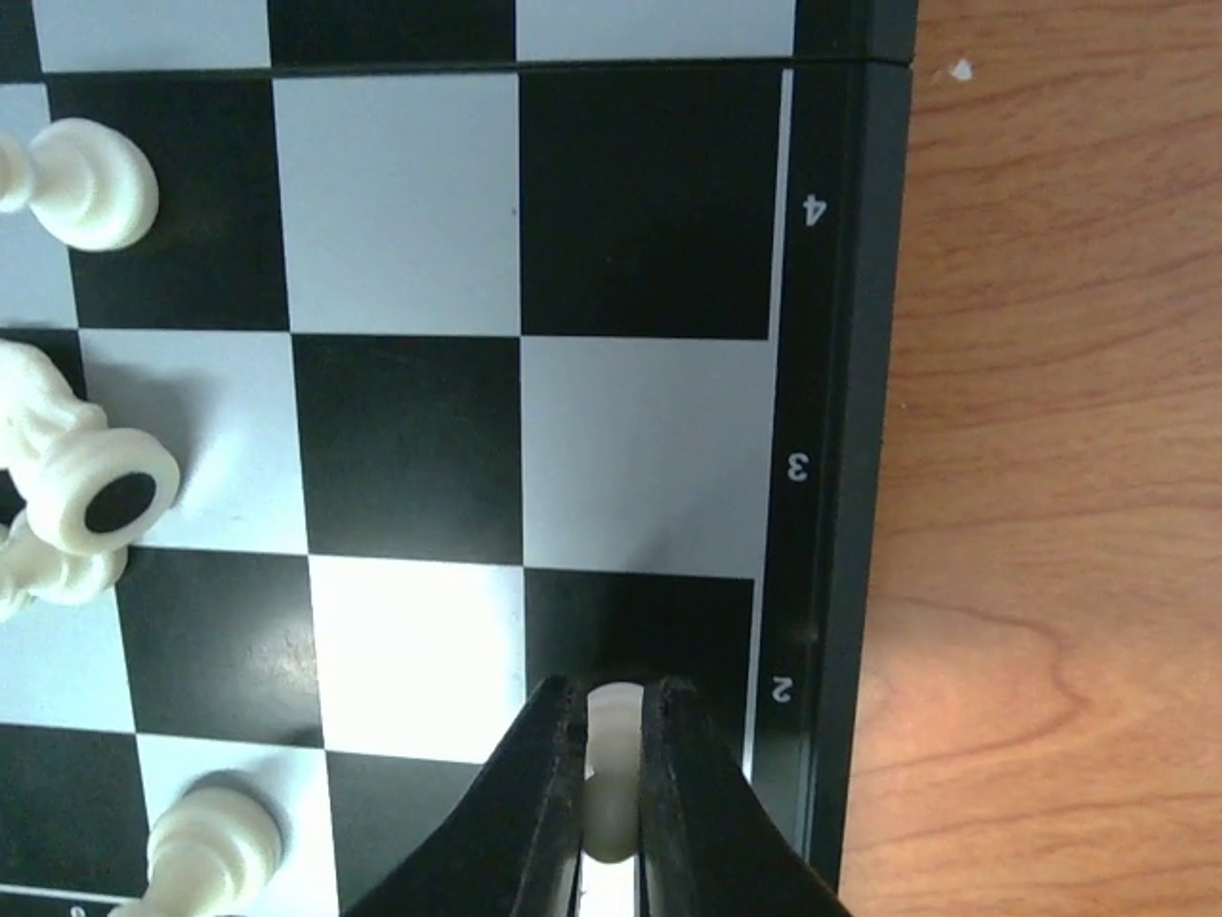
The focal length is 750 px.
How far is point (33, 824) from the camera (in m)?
0.123
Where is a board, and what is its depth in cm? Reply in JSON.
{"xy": [493, 323], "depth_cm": 9.7}
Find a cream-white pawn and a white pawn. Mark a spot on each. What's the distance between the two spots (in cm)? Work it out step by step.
Cream-white pawn: at (214, 845), depth ~ 11.0 cm
White pawn: at (83, 176), depth ~ 8.9 cm
Gap in the image plane ~ 9.2 cm
Depth gap = 11.0 - 8.9 = 2.1 cm
Total distance = sqrt(gap in the image plane**2 + depth gap**2) = sqrt(9.2**2 + 2.1**2) = 9.4 cm
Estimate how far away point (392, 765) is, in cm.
11.3
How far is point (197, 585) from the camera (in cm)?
11.0
